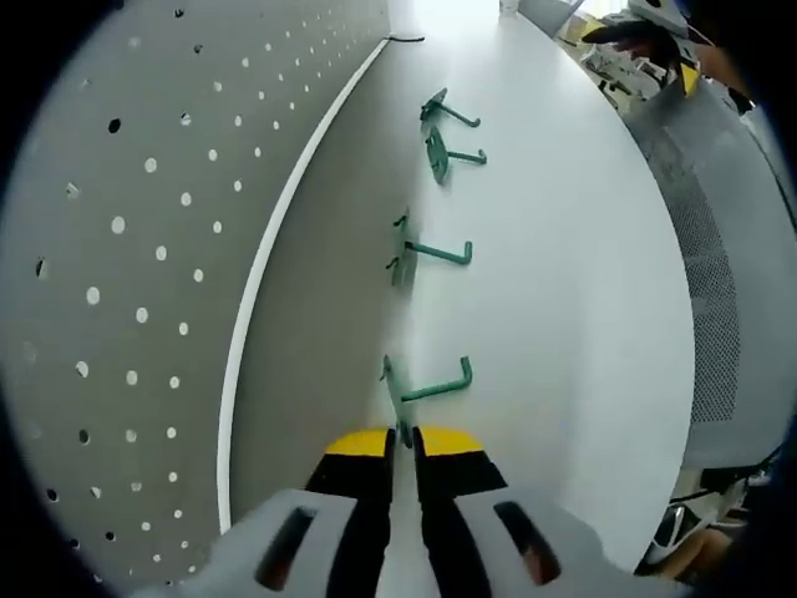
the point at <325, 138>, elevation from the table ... 0.0 cm
